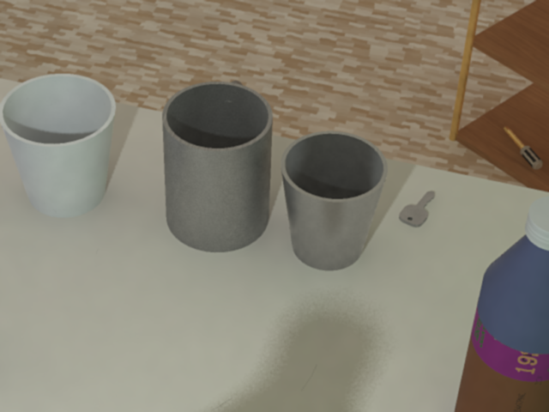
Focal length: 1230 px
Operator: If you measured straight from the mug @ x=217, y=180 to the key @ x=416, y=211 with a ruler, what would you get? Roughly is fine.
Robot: about 17 cm
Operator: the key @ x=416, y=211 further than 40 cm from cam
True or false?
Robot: true
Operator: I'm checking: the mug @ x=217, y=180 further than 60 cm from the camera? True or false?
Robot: true
